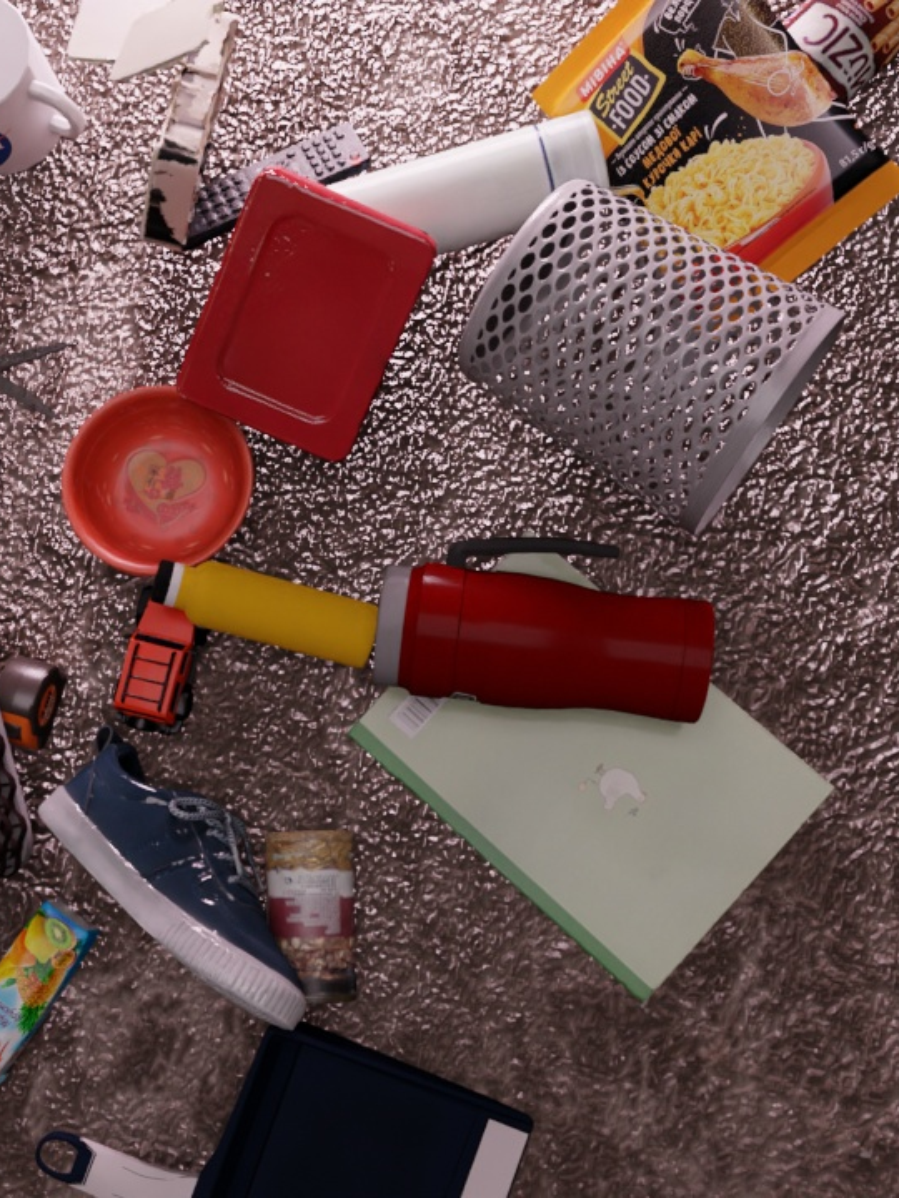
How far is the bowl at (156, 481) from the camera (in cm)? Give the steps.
Opposite edges: (60, 481), (252, 481)
Real size parallel to the image plane: about 12.9 cm
Size in pixels = 252 - 60 = 192 px
Focal length: about 1530 px
Depth = focal length * real size / size in pixels = 1530 * 12.9 / 192 = 102.8 cm
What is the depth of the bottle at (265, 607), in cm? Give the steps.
Opposite edges: (153, 582), (374, 639)
Real size parallel to the image plane: about 14.7 cm
Size in pixels = sqrt((374 - 153)^2 + (639 - 582)^2) = 228 px
Depth = focal length * real size / size in pixels = 1530 * 14.7 / 228 = 98.6 cm
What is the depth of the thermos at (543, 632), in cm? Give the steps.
Opposite edges: (377, 621), (713, 660)
Real size parallel to the image plane: about 21.0 cm
Size in pixels = sqrt((713 - 377)^2 + (660 - 621)^2) = 338 px
Depth = focal length * real size / size in pixels = 1530 * 21.0 / 338 = 95.1 cm
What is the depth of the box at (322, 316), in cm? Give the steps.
Opposite edges: (356, 201), (256, 430)
Real size parallel to the image plane: about 15.9 cm
Size in pixels = sqrt((356 - 256)^2 + (430 - 201)^2) = 250 px
Depth = focal length * real size / size in pixels = 1530 * 15.9 / 250 = 97.3 cm
